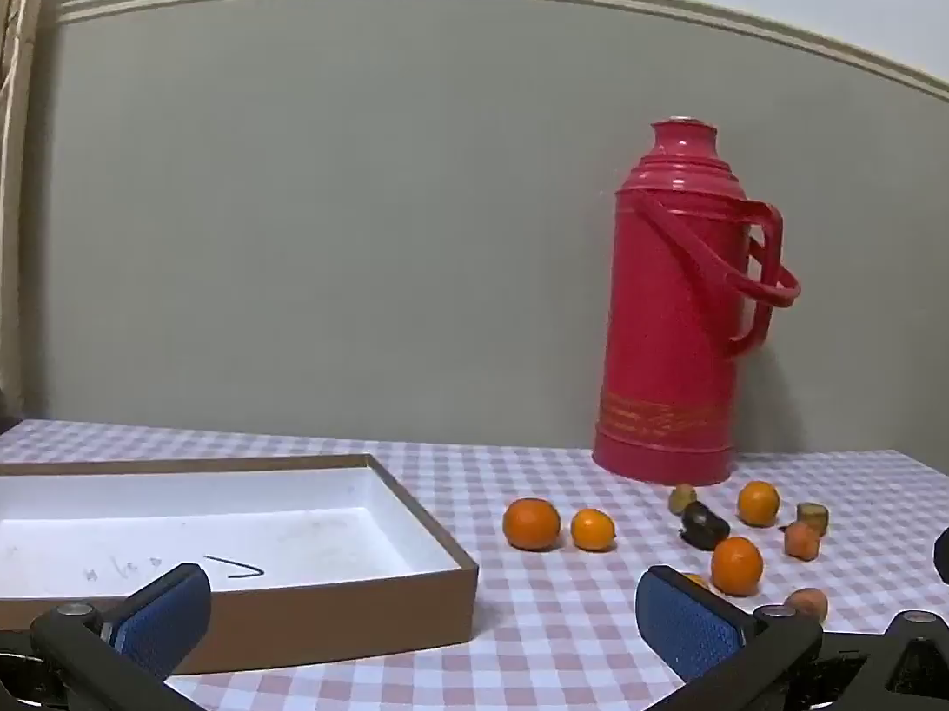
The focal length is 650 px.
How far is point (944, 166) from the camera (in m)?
0.68
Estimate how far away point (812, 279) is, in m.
0.72
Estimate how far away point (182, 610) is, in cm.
11.9
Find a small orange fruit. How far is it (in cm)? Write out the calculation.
Pixel: (529, 521)
Edges: (502, 523), (560, 523)
Span in pixels = 560 - 502 = 58 px
Real span ~ 4.2 cm
Distance = focal length * real span / span in pixels = 650 * 4.2 / 58 = 47.1 cm
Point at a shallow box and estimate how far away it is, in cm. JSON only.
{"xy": [321, 560], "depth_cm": 42.5}
